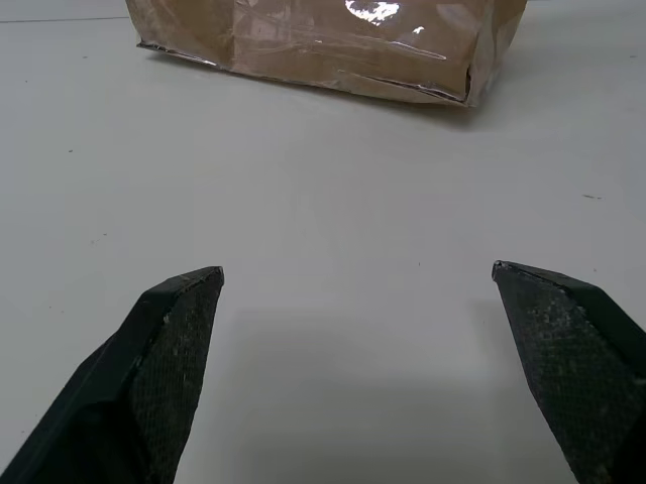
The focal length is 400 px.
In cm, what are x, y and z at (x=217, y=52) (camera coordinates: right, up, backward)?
(-6.1, 11.2, -23.7)

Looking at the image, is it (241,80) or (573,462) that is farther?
(241,80)

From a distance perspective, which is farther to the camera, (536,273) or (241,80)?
(241,80)

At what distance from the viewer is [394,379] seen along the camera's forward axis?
0.104 metres

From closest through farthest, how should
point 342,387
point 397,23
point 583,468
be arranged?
point 583,468 → point 342,387 → point 397,23

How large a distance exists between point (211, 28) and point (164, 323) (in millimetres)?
215

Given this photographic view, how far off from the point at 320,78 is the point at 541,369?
0.592 feet

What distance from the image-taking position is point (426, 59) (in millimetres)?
180

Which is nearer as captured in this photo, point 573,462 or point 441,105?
point 573,462

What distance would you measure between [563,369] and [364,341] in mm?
52

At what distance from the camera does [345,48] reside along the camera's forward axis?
0.645ft

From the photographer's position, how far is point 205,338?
3.51 inches

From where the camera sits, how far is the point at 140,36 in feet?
0.825

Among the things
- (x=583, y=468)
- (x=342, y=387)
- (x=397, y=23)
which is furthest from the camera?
(x=397, y=23)

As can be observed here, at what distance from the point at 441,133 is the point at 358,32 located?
0.206 ft

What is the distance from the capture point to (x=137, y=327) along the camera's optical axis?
0.223 ft

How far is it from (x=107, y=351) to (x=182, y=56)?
233mm

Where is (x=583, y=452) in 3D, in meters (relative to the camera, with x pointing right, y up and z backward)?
(0.045, -0.036, -0.068)

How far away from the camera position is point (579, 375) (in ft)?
0.228

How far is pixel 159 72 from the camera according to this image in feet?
0.833

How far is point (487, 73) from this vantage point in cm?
19.2

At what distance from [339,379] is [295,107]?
0.513ft

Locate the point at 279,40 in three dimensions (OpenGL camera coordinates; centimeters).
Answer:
(-2.2, 10.8, -21.4)
